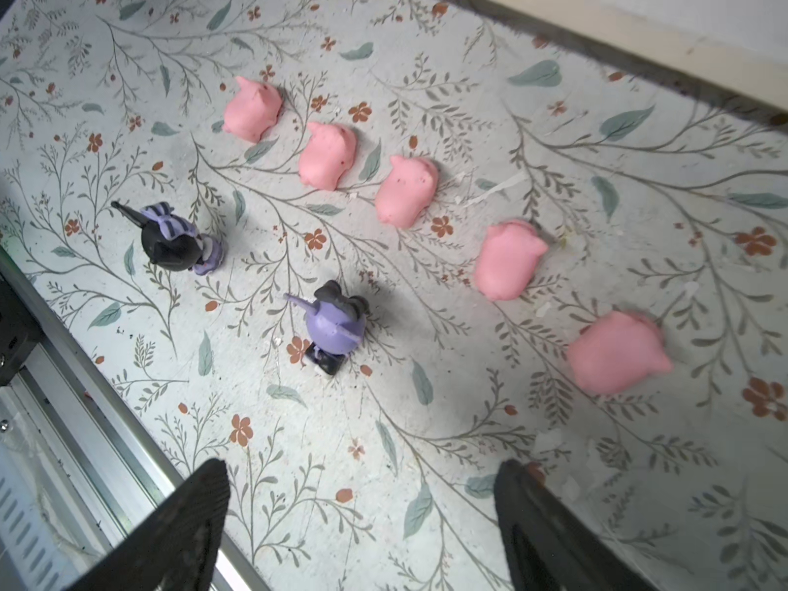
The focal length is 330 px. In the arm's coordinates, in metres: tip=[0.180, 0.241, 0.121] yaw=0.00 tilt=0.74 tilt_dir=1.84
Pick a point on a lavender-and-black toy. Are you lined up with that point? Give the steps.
Lavender-and-black toy: at (177, 249)
Spot straight below the gripper: (404, 421)
Gap right in the picture: about -0.132 m
Gap up in the picture: about 0.099 m
Picture right, in the arm's axes = (cos(yaw), sin(yaw)) = (cos(0.00), sin(0.00)) = (1.000, 0.000)
Picture up, in the arm's axes = (-sin(yaw), cos(yaw)) = (0.000, 1.000)
Move = gap right * picture right + gap up * picture up = -0.132 * (1.000, 0.000) + 0.099 * (0.000, 1.000) = (-0.132, 0.099) m
Target = tip + move = (0.180, 0.241) + (-0.132, 0.099) = (0.048, 0.340) m
Distance to move = sqrt((-0.132)^2 + 0.099^2) = 0.165 m
Lined up (within 0.02 m)? 0.165 >= 0.02, so no
